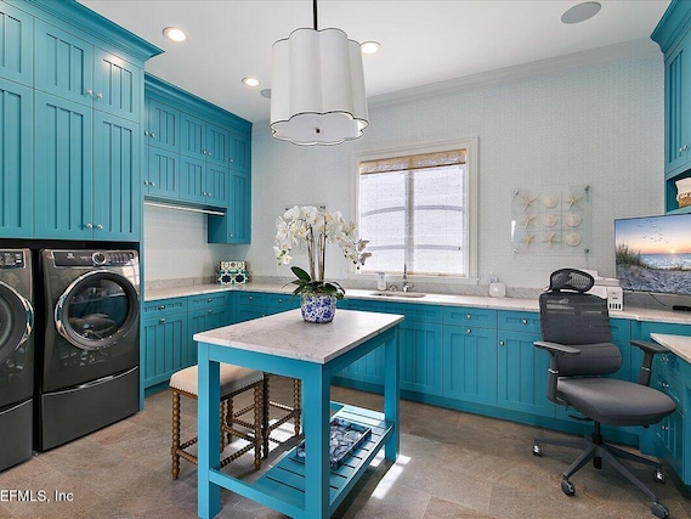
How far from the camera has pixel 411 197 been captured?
157 inches

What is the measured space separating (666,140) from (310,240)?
2.92 meters

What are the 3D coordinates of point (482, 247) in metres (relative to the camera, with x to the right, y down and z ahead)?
(1.29, -0.12, 3.66)

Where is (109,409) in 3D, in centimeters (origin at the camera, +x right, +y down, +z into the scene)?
(-175, 111, 275)

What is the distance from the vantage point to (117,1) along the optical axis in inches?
94.6

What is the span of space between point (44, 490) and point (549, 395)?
116 inches

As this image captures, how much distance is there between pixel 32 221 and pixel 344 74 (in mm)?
2174

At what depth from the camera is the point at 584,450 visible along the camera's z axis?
2.37m

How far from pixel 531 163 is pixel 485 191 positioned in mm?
439

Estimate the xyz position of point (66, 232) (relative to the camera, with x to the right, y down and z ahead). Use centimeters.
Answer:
(-193, -18, 253)

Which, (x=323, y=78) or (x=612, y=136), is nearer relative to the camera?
(x=323, y=78)

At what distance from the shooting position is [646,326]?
102 inches

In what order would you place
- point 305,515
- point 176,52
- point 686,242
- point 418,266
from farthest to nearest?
point 418,266 → point 176,52 → point 686,242 → point 305,515

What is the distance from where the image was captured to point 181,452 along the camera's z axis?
6.97ft

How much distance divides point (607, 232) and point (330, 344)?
2.77 meters

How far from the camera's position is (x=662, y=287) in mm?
2724

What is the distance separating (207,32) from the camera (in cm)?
275

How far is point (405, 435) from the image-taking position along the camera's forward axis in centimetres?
276

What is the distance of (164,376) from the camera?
3.47 meters

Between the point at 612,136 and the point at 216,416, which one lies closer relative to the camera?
the point at 216,416

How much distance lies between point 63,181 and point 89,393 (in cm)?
148

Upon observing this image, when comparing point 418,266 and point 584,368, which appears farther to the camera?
point 418,266

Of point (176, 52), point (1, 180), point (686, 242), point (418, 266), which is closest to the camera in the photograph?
point (1, 180)
